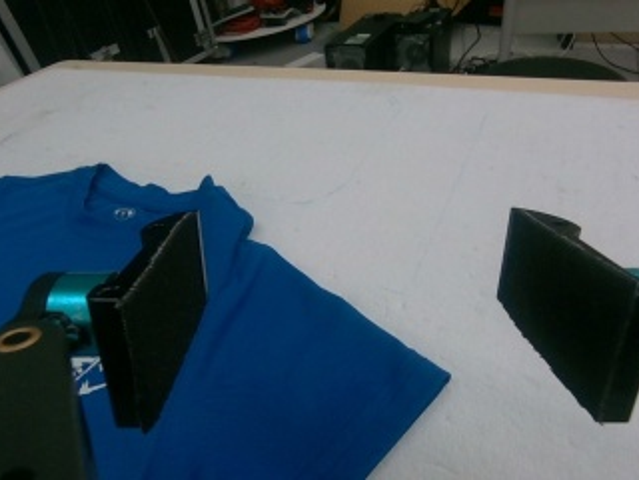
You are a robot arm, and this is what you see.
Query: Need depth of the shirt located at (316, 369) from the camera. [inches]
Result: 7.6 in
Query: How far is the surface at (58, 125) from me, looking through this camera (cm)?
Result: 47.9 cm
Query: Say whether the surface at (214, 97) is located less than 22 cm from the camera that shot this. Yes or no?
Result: no
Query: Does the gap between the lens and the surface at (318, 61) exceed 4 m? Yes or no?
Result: no
